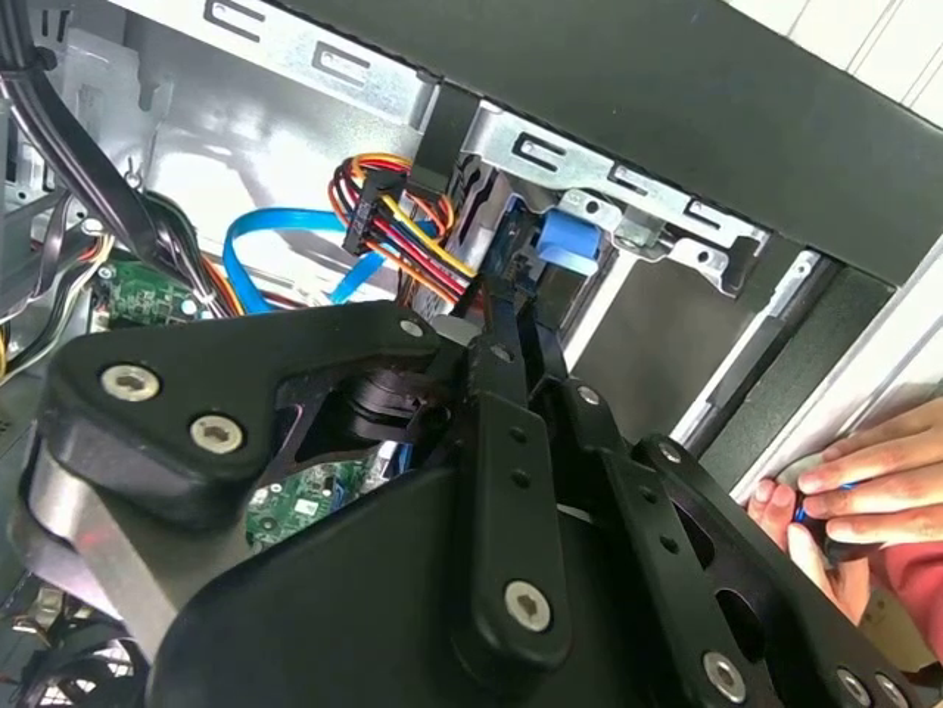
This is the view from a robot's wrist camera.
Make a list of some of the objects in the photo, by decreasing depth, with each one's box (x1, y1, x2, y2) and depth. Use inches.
1. green circuit board: [246, 460, 373, 550], 15.2 in
2. green circuit board: [99, 260, 202, 329], 11.9 in
3. multicolored wire bundle: [0, 235, 115, 386], 11.3 in
4. multicolored wire bundle: [141, 190, 245, 319], 9.1 in
5. silver metal bracket: [670, 251, 822, 445], 6.6 in
6. black cable bundle: [0, 0, 166, 271], 6.6 in
7. silver metal bracket: [555, 189, 737, 295], 6.4 in
8. multicolored wire bundle: [329, 153, 476, 304], 6.3 in
9. silver metal bracket: [464, 102, 771, 248], 5.2 in
10. silver metal bracket: [111, 0, 438, 130], 4.6 in

